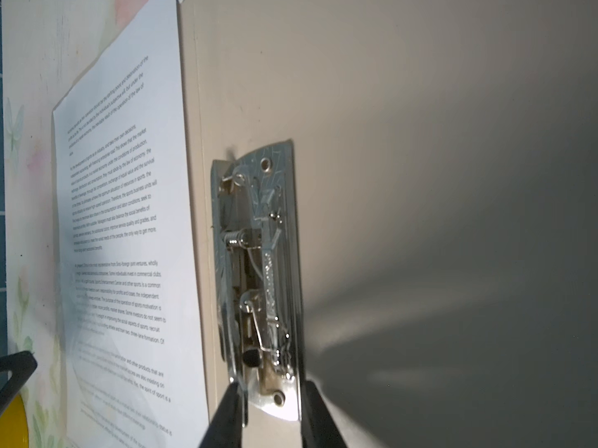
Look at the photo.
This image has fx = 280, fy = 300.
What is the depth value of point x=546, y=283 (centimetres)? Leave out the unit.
7

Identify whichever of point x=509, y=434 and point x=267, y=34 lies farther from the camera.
point x=267, y=34

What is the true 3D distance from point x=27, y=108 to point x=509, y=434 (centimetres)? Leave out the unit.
50

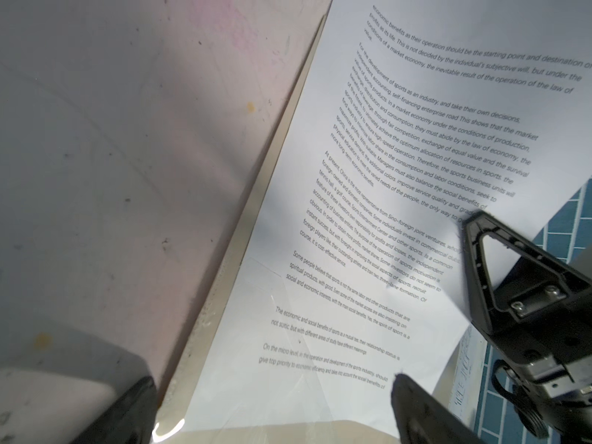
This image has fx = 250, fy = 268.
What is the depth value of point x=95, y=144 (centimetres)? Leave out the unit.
8

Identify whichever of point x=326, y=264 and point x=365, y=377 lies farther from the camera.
point x=365, y=377

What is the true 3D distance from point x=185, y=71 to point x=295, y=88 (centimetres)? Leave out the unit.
7

